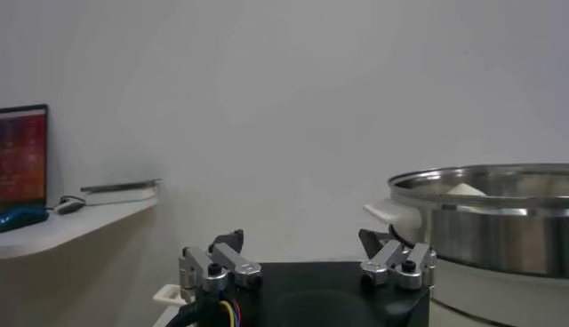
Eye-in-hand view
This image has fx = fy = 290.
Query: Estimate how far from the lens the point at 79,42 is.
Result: About 670 mm
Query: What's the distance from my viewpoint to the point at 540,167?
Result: About 456 mm
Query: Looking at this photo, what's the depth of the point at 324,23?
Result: About 652 mm
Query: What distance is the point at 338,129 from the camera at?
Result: About 667 mm
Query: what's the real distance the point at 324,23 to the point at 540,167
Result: About 491 mm
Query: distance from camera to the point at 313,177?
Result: About 677 mm
